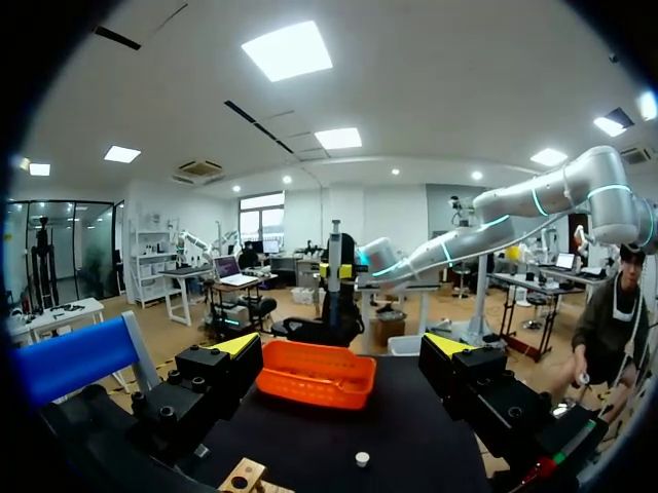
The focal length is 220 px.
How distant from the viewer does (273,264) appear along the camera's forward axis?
212.85 inches

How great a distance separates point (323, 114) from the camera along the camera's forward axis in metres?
2.200

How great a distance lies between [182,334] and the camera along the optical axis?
2128 mm

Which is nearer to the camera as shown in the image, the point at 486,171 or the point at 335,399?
the point at 335,399

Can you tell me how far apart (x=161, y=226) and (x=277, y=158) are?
2902 millimetres

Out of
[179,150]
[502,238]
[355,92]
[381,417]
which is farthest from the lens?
[179,150]

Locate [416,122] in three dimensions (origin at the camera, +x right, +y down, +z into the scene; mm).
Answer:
(990, -1730, 2297)

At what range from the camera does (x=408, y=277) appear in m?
0.633

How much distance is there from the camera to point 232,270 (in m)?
2.112

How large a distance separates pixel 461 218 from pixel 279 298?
3.430 m

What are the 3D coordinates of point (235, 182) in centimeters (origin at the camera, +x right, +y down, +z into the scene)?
(-232.2, -167.3, 428.3)

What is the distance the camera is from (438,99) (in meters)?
1.704

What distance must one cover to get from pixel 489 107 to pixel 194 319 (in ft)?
15.774

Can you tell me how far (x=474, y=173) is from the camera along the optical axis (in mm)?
3718

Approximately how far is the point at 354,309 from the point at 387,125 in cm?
235.9

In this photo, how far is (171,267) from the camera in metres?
3.645

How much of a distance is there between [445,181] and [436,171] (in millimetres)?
838

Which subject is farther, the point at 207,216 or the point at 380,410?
the point at 207,216

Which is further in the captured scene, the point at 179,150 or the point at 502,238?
the point at 179,150

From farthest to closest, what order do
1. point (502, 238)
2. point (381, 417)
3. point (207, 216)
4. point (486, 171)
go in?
point (207, 216), point (486, 171), point (502, 238), point (381, 417)

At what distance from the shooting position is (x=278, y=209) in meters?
5.668

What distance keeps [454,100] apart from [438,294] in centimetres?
357.8

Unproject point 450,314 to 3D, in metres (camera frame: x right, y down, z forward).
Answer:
(1.687, 0.881, 2.940)
